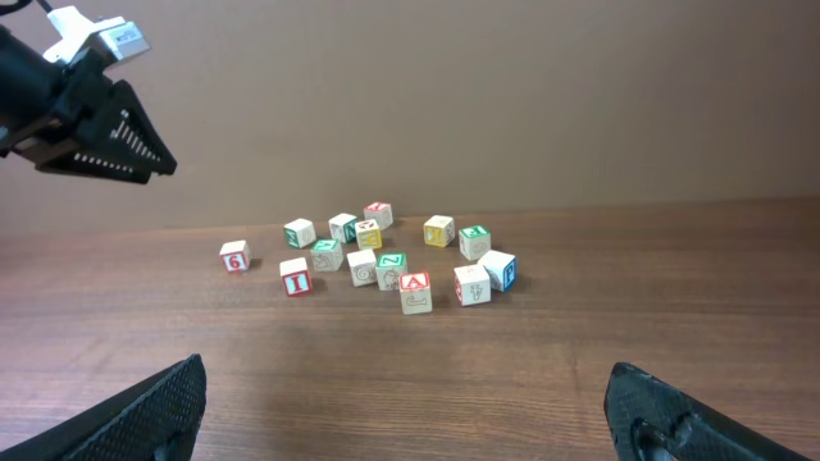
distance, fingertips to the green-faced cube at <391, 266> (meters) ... 0.362
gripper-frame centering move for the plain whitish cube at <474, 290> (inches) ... 2.6 right, 6.2 down
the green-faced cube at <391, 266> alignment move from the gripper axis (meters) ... 0.018 left, 0.156 down
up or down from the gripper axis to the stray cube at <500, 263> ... down
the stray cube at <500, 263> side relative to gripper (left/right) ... right
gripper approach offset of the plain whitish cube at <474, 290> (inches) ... 11.1
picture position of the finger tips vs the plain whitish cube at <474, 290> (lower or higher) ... lower
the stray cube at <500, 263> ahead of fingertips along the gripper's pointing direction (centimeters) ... 31.1
